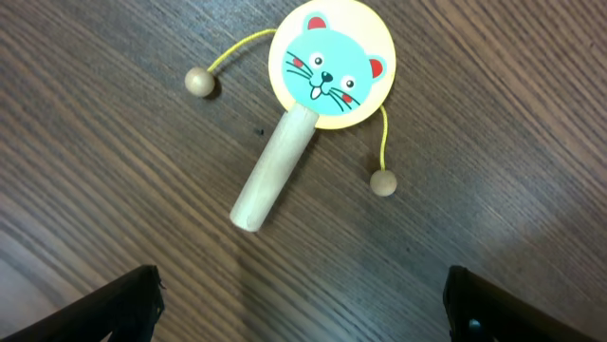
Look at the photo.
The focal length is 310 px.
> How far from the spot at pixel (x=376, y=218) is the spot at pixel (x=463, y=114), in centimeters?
6.0 centimeters
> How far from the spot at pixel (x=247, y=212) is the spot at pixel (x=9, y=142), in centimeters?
12.4 centimeters
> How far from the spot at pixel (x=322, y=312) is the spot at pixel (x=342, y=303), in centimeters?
1.2 centimeters
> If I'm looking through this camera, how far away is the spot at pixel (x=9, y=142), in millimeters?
148 millimeters
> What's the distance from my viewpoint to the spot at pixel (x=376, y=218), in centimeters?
14.8 centimeters
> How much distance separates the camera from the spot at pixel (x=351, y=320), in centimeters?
16.5 centimeters
